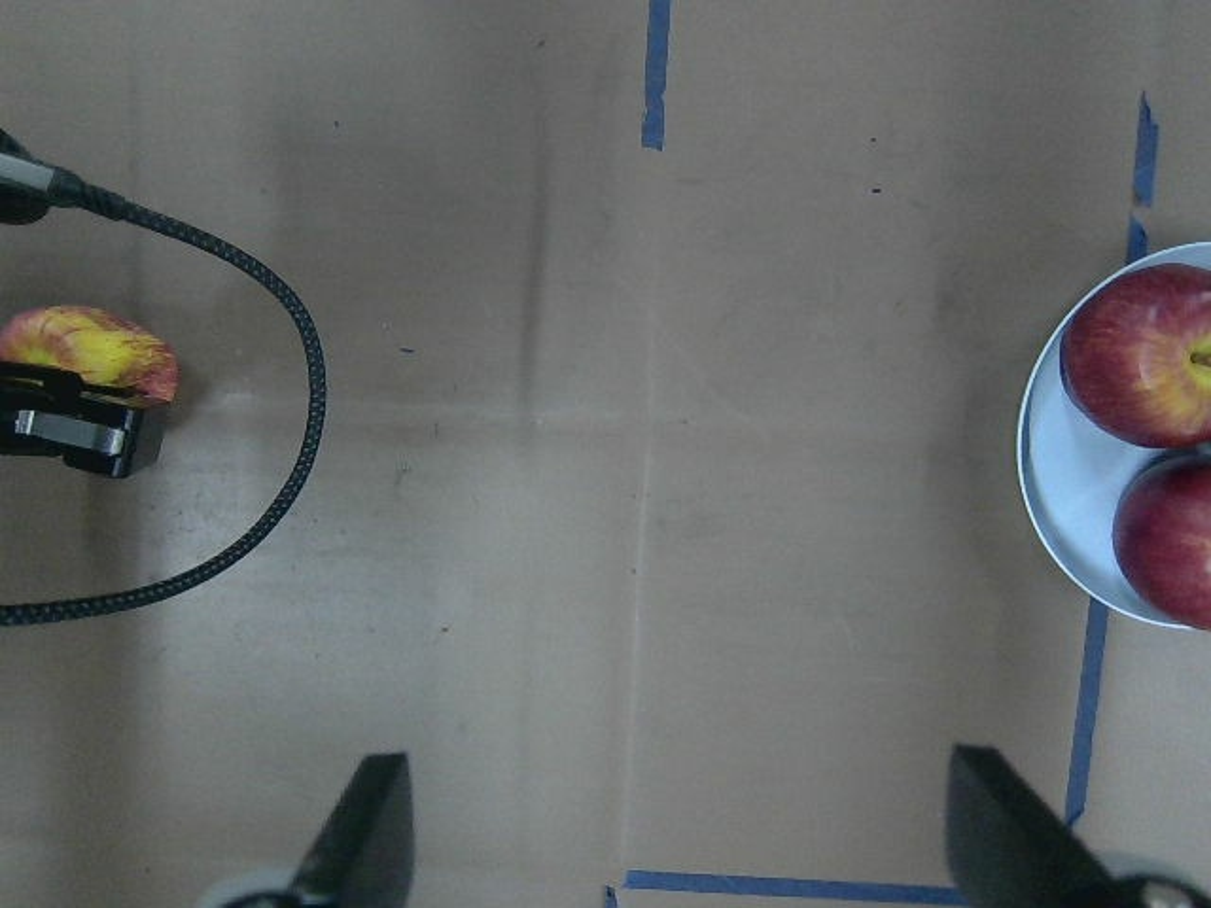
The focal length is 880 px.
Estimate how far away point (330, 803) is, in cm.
45.3
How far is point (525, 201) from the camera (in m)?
0.419
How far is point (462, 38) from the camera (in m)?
0.411
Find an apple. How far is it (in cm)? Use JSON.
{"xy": [1138, 341], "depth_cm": 35.3}
